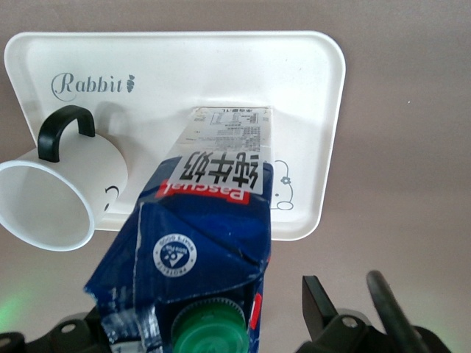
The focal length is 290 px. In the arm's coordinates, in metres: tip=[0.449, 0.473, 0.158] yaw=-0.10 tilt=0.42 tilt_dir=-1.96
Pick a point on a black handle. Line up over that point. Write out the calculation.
Black handle: pixel (51, 130)
Spot straight below the gripper: (243, 161)
Gap right in the image ~ -0.143 m
Gap up in the image ~ 0.057 m
Image right, in the arm's axes = (cos(yaw), sin(yaw)) = (cos(-0.10), sin(-0.10)) = (0.995, -0.100)
Image up, in the arm's axes = (-sin(yaw), cos(yaw)) = (0.100, 0.995)
Move = gap right * image right + gap up * image up = -0.143 * (0.995, -0.100) + 0.057 * (0.100, 0.995) = (-0.137, 0.071) m
New position = tip + move = (0.449, 0.473) + (-0.137, 0.071) = (0.312, 0.544) m
Distance to move = sqrt((-0.137)**2 + 0.071**2) = 0.154 m
Lined up already (within 0.02 m)? 0.154 >= 0.02, so no
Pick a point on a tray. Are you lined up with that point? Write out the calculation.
Tray: pixel (141, 82)
Spot straight below the gripper: (243, 161)
Gap right in the image ~ -0.095 m
Gap up in the image ~ 0.080 m
Image right, in the arm's axes = (cos(yaw), sin(yaw)) = (cos(-0.10), sin(-0.10)) = (0.995, -0.100)
Image up, in the arm's axes = (-sin(yaw), cos(yaw)) = (0.100, 0.995)
Move = gap right * image right + gap up * image up = -0.095 * (0.995, -0.100) + 0.080 * (0.100, 0.995) = (-0.087, 0.089) m
New position = tip + move = (0.449, 0.473) + (-0.087, 0.089) = (0.362, 0.562) m
Distance to move = sqrt((-0.087)**2 + 0.089**2) = 0.124 m
Lined up (within 0.02 m)? 0.124 >= 0.02, so no
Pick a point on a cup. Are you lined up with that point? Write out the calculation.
Cup: pixel (54, 200)
Spot straight below the gripper: (243, 161)
Gap right in the image ~ -0.183 m
Gap up in the image ~ -0.023 m
Image right, in the arm's axes = (cos(yaw), sin(yaw)) = (cos(-0.10), sin(-0.10)) = (0.995, -0.100)
Image up, in the arm's axes = (-sin(yaw), cos(yaw)) = (0.100, 0.995)
Move = gap right * image right + gap up * image up = -0.183 * (0.995, -0.100) + (-0.023) * (0.100, 0.995) = (-0.184, -0.005) m
New position = tip + move = (0.449, 0.473) + (-0.184, -0.005) = (0.265, 0.468) m
Distance to move = sqrt((-0.184)**2 + (-0.005)**2) = 0.184 m
Lined up (within 0.02 m)? 0.184 >= 0.02, so no
